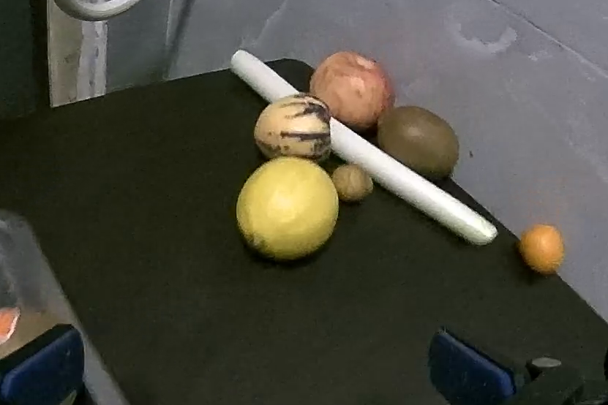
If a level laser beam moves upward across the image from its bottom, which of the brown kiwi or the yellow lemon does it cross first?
the yellow lemon
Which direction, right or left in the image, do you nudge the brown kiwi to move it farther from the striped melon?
right
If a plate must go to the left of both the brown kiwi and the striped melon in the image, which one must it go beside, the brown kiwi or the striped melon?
the striped melon
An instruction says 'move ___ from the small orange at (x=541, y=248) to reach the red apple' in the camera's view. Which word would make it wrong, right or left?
right
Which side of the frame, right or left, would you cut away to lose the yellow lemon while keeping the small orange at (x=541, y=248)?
left
